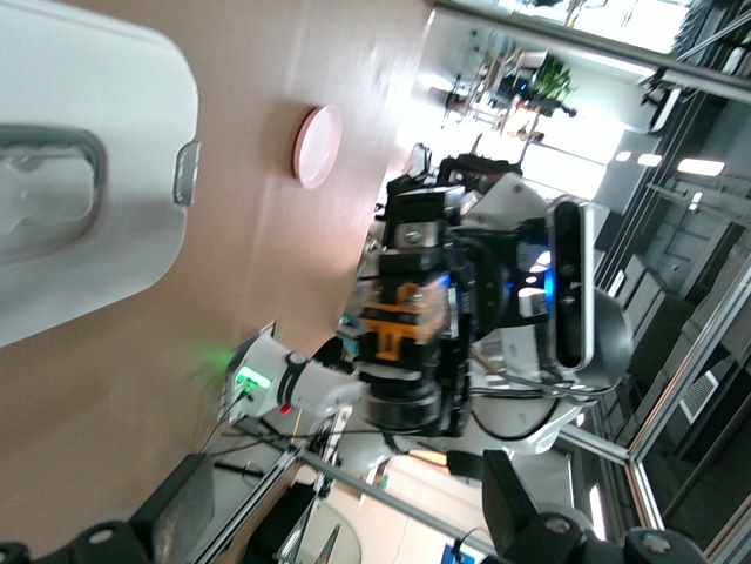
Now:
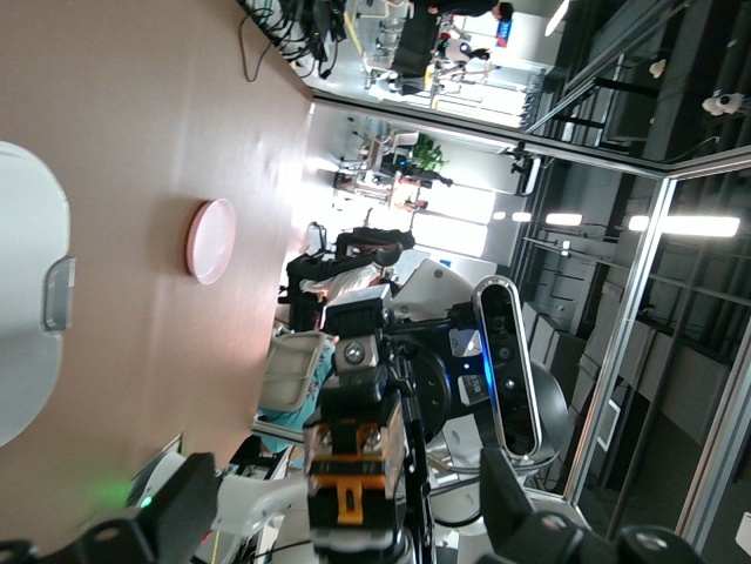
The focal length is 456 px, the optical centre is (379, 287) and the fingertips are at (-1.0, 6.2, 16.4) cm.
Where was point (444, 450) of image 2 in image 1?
[500, 362]
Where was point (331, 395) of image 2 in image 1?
[387, 260]
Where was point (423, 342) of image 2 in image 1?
[488, 249]
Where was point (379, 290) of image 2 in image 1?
[448, 189]
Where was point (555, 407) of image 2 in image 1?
[618, 341]
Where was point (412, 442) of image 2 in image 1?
[461, 330]
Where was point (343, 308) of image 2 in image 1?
[409, 197]
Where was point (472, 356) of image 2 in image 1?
[537, 272]
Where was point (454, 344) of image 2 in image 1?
[522, 259]
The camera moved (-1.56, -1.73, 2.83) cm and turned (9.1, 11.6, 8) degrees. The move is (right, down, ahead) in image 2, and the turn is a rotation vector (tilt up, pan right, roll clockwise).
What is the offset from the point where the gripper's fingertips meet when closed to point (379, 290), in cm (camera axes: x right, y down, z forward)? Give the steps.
In image 1: (448, 189)
Lens distortion: small
With the camera's turn undone = (448, 189) rotated by (-9.1, -11.6, -8) degrees = (346, 261)
Disparity in x = 346 − 379 = -33 px
Pixels from centre = 346 − 379 = -33 px
Depth = (focal length × move right − pixels from centre × move ahead) ÷ disparity = (456 × (-1.56) − (-33) × 2.83) ÷ (-33) = (-711.36 − (-93.39)) ÷ (-33) = -617.97 ÷ (-33) = 18.7 cm
Right of the camera = (x − centre x) × depth ÷ focal length = (379 − 379) × 18.7 ÷ 456 = 0.0 cm
Down from the camera = (y − centre y) × depth ÷ focal length = (290 − 287) × 18.7 ÷ 456 = 0.1 cm
Offset = (right, down, depth) − fingertips = (0.0, 0.1, 18.7) − (-1.0, 6.2, 16.4) = (1.0, -6.1, 2.3) cm
Between the fingers? no
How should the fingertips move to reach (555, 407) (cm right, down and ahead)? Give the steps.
In image 1: (618, 341)
Lens distortion: small
With the camera's turn undone = (618, 341) rotated by (-9.1, -11.6, -8) degrees = (524, 383)
Disparity in x = 524 − 555 = -31 px
Pixels from centre = 524 − 379 = 145 px
Depth = (focal length × move right − pixels from centre × move ahead) ÷ disparity = (456 × (-1.56) − 145 × 2.83) ÷ (-31) = (-711.36 − 410.35) ÷ (-31) = -1121.71 ÷ (-31) = 36.2 cm
Right of the camera ≈ 14.1 cm
Down from the camera ≈ 9.6 cm
Offset = (right, down, depth) − fingertips = (14.1, 9.6, 36.2) − (-1.0, 6.2, 16.4) = (15.1, 3.4, 19.8) cm
Between the fingers? no
